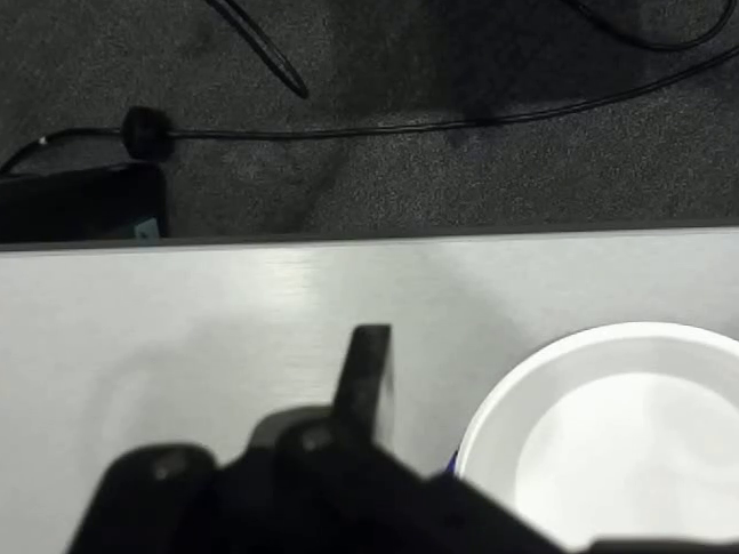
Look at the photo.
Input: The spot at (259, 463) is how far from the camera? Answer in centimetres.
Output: Somewhere near 12.0 centimetres.
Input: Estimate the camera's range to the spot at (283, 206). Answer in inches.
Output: Depth: 51.0 inches.
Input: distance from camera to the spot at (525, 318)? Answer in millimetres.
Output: It's 487 millimetres away.
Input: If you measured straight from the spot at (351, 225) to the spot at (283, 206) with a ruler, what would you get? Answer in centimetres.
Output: Roughly 10.9 centimetres in a straight line.
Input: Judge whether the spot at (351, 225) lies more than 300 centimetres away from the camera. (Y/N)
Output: N
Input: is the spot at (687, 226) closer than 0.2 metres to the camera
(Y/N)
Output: N
